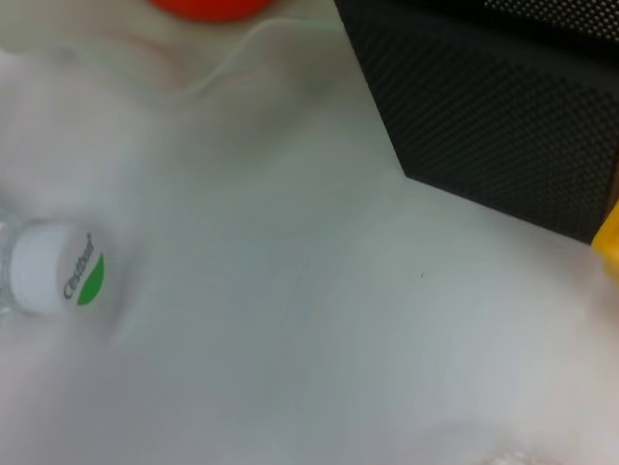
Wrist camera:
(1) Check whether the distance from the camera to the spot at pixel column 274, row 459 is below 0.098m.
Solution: no
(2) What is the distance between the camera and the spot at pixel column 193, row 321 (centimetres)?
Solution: 26.9cm
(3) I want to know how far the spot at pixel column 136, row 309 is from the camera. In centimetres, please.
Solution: 27.7cm
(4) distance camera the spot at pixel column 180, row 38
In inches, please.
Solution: 12.1in
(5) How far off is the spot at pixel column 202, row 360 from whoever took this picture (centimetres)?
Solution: 26.3cm
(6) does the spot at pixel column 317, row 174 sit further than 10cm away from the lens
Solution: yes
